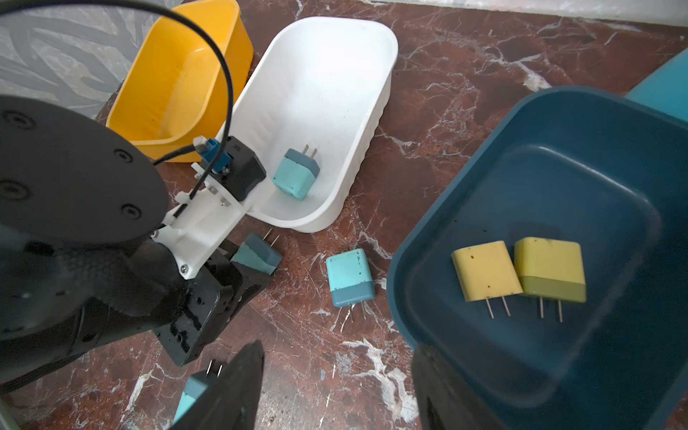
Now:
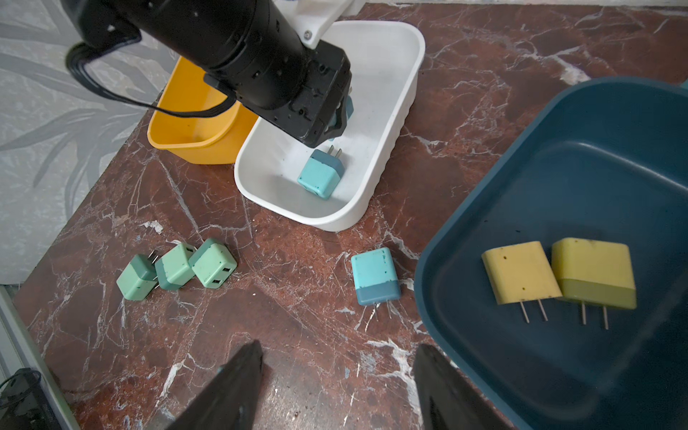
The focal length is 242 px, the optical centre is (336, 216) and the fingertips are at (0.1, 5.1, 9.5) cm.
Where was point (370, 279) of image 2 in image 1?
[345, 280]
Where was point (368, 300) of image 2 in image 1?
[344, 301]
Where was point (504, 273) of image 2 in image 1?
[471, 272]
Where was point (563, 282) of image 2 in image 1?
[523, 279]
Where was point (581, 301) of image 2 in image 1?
[539, 296]
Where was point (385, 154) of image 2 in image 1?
[359, 155]
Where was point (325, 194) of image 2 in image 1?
[300, 194]
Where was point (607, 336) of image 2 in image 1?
[561, 328]
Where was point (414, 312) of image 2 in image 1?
[387, 311]
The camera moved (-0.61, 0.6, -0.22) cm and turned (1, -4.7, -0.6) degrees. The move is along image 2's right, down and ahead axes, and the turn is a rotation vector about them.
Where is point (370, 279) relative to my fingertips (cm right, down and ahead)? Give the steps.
In image 1: (345, 280)
Lens distortion: small
Without the rotation = (345, 280) rotated by (-1, 4.7, 0.6) degrees = (364, 285)
Disparity in x = 364 - 370 = -6 px, too small to triangulate
Depth: about 23.3 cm
Right of the camera: about 3.3 cm
Down from the camera: about 5.6 cm
Offset = (right, down, depth) - fingertips = (3.3, 5.6, 23.3) - (0.1, 5.1, 9.5) = (3.2, 0.5, 13.8) cm
Is that point where the fingertips would close? no
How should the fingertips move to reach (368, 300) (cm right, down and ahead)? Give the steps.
In image 1: (344, 301)
Lens distortion: small
Without the rotation = (344, 301) rotated by (-1, 4.7, 0.6) degrees = (363, 306)
Disparity in y = 306 - 300 = 6 px, too small to triangulate
Depth: about 22.7 cm
Right of the camera: about 3.1 cm
Down from the camera: about 7.3 cm
Offset = (right, down, depth) - fingertips = (3.1, 7.3, 22.7) - (0.1, 5.1, 9.5) = (3.0, 2.2, 13.2) cm
Is that point where the fingertips would close? no
